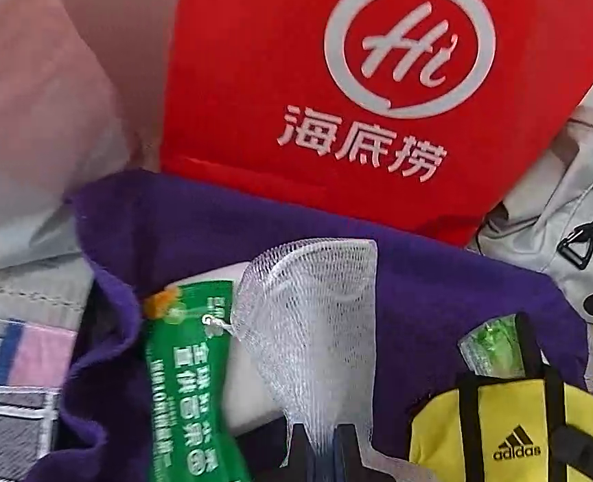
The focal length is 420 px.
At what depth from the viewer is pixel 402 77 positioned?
0.202 meters

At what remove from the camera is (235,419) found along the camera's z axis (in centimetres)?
17.0

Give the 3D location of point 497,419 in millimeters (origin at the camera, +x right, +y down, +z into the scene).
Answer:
(102, 86, 182)

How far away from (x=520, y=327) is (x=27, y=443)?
0.303m

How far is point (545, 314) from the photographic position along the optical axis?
0.940 ft

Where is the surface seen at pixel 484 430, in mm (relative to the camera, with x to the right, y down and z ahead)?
(96, 92, 182)

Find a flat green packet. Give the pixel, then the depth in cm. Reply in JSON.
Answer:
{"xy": [184, 409], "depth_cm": 16.8}

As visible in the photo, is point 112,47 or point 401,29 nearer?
point 401,29

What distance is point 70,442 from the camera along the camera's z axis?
0.471 feet

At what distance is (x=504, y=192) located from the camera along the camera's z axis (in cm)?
26.3

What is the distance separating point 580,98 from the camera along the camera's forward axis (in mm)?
202

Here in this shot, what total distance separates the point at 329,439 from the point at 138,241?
0.162m

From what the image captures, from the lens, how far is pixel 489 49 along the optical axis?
18.4cm

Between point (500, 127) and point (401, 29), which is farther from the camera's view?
point (500, 127)

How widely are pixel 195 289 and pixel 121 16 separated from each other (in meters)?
0.210

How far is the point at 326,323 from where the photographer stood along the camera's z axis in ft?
0.382

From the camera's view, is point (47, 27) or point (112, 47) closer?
point (47, 27)

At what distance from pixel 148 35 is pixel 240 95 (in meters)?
0.117
